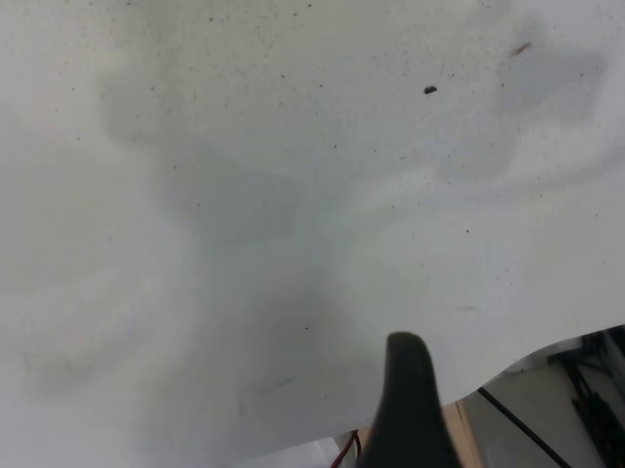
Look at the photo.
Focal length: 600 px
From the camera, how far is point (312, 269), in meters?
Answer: 0.231
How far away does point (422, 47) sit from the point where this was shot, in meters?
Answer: 0.183
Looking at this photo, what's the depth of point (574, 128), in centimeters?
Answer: 20.5
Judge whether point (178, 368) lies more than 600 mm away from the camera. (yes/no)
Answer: No.
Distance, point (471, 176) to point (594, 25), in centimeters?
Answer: 6.0
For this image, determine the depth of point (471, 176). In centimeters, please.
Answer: 21.2
